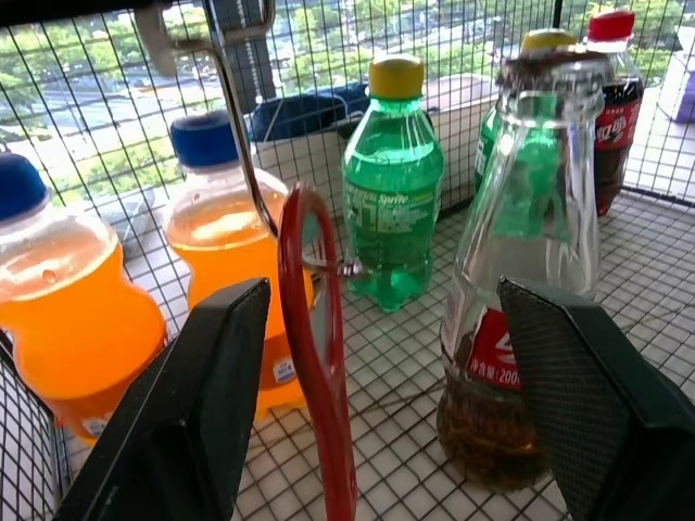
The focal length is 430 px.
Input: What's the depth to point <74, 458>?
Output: 9.0 inches
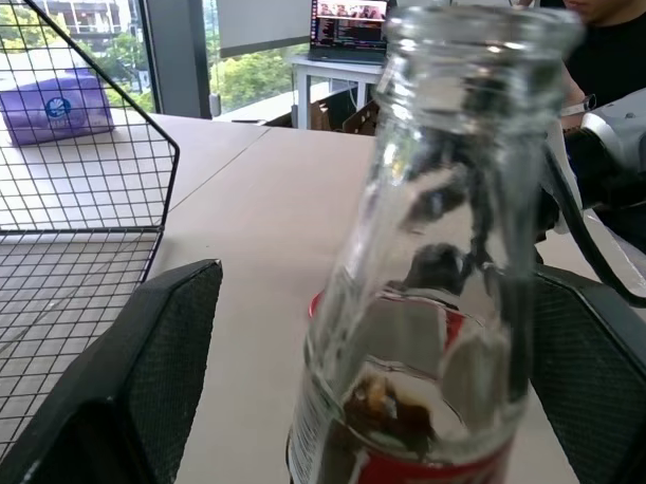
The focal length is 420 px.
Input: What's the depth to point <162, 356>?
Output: 2.6 inches
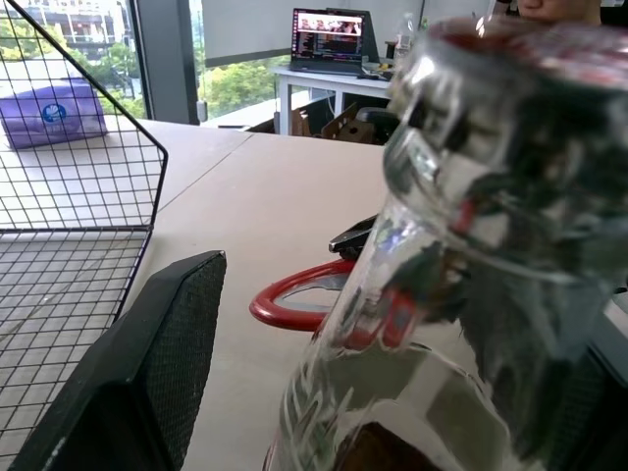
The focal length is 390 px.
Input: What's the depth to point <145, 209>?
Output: 13.6 inches
